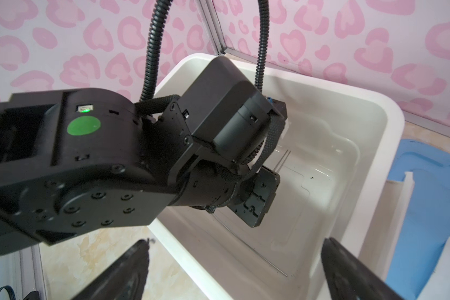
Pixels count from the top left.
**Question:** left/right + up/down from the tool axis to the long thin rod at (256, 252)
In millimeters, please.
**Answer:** right 39 millimetres; down 196 millimetres

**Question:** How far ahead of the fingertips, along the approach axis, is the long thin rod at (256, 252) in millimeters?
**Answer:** approximately 131 millimetres

